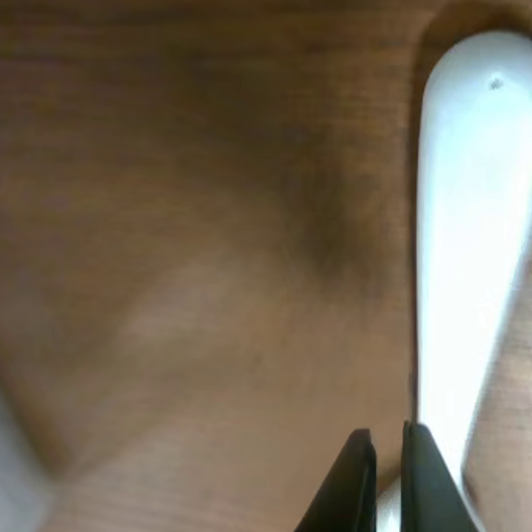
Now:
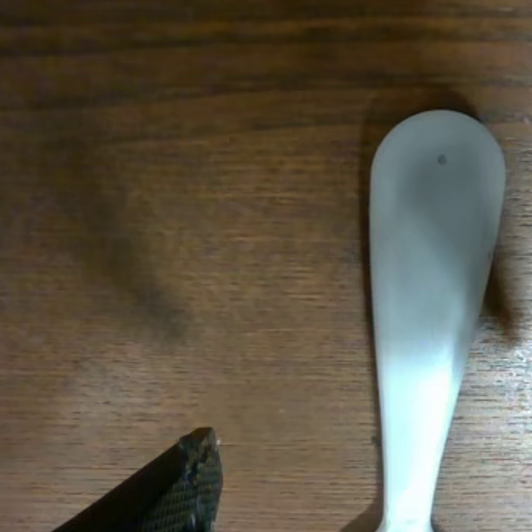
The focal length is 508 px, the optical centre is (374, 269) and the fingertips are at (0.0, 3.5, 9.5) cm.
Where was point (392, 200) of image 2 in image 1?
[442, 130]
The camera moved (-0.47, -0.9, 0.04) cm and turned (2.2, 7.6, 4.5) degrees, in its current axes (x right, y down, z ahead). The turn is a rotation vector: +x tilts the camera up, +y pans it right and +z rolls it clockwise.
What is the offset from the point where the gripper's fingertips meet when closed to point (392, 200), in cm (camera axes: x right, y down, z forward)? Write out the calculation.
Same point in image 1: (442, 130)
Lens distortion: small
Without the rotation = (442, 130) rotated by (-2.2, -7.6, -4.5) degrees = (364, 150)
Disparity in y = 150 - 200 = -50 px
Pixels from centre = 150 - 269 = -119 px
Depth = (focal length * move down - pixels from centre * move ahead) / disparity = (508 * (-0.9) - (-119) * 0.04) / (-50) = (-457.2 - (-4.76)) / (-50) = -452.44 / (-50) = 9.0 cm
Right of the camera = (x - centre x) * depth / focal length = (392 - 374) * 9.0 / 508 = 0.3 cm
Down from the camera = (y - centre y) * depth / focal length = (200 - 269) * 9.0 / 508 = -1.2 cm
Offset = (right, down, depth) - fingertips = (0.3, -1.2, 9.0) - (0.0, 3.5, 9.5) = (0.3, -4.7, -0.5) cm
Between the fingers? no
